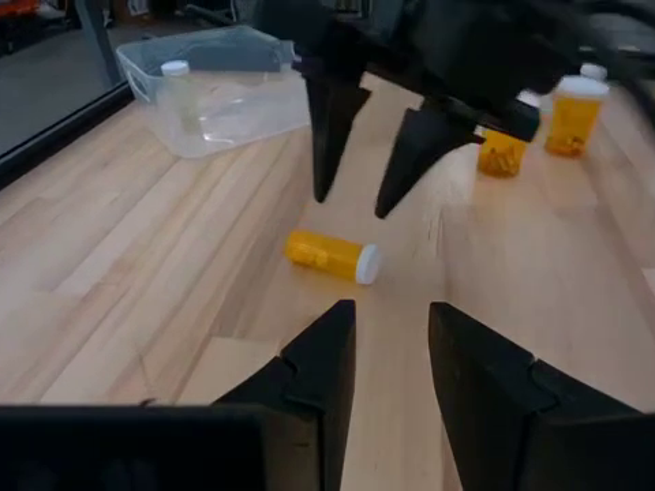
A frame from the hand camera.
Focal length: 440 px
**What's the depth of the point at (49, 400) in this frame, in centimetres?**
24.3 cm.

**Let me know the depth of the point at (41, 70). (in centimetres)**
Around 347.3 cm.

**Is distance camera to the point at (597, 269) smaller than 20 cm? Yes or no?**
No.

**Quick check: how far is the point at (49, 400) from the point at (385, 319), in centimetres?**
Close to 19.0 cm.

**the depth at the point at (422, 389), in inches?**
9.3 in.

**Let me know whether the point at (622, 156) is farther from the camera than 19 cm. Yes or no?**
Yes.

